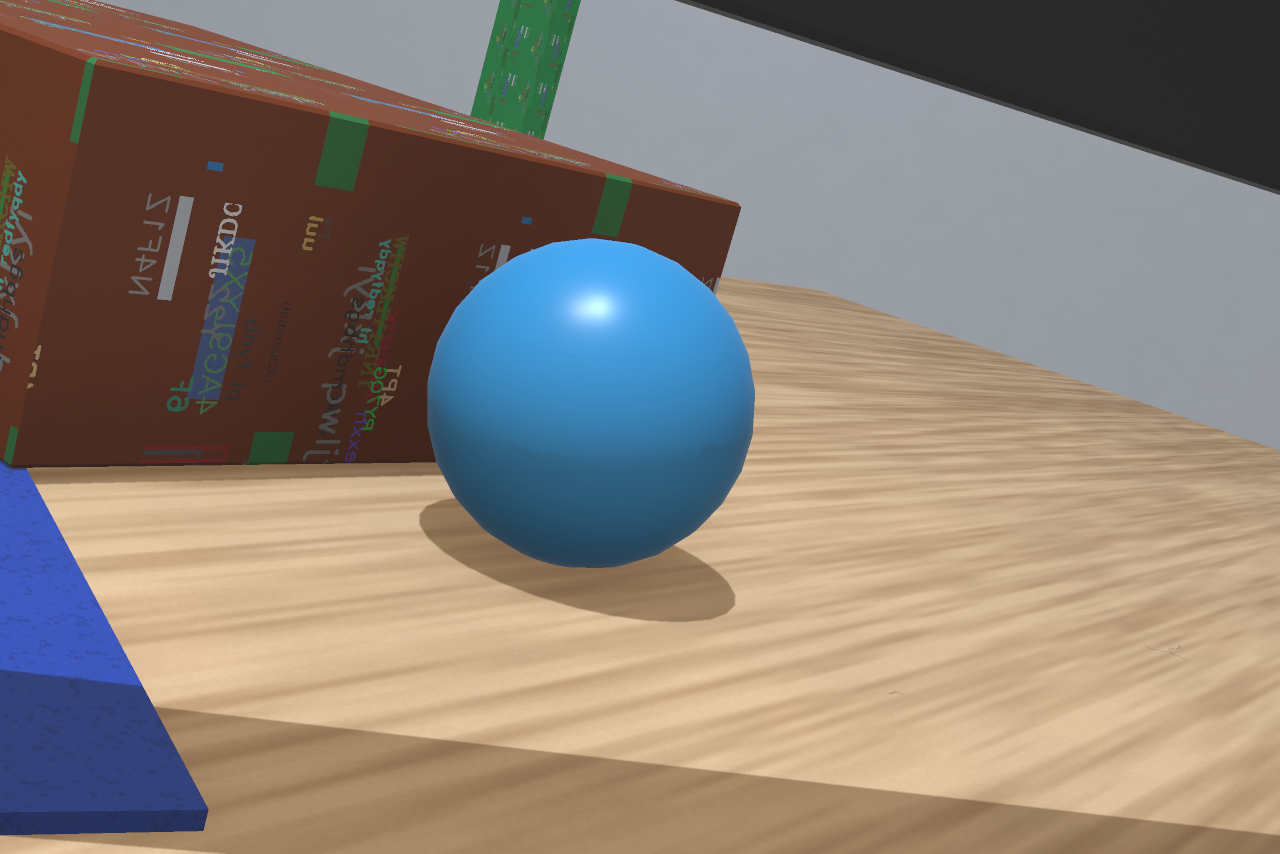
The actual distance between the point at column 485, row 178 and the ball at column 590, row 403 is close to 6.6 centimeters.
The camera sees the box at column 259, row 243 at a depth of 25.3 centimeters.
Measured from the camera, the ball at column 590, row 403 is 24.1 centimeters away.
